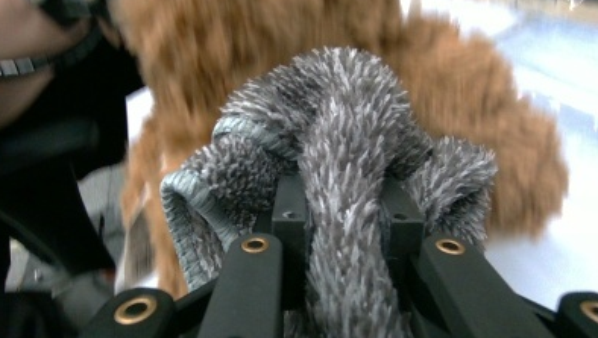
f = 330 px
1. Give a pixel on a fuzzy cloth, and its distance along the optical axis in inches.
column 343, row 161, 3.3 inches
